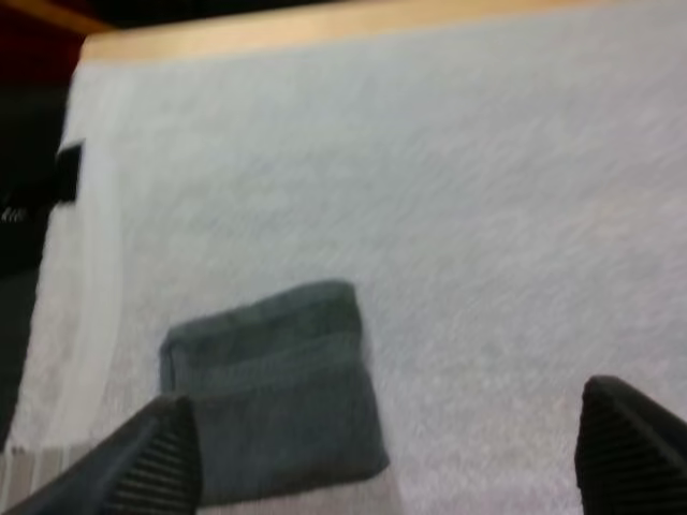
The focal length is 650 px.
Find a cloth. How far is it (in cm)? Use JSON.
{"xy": [273, 374], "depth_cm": 45.4}
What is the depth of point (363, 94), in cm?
61.2
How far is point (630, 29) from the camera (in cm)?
62.9
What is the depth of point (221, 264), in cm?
52.7
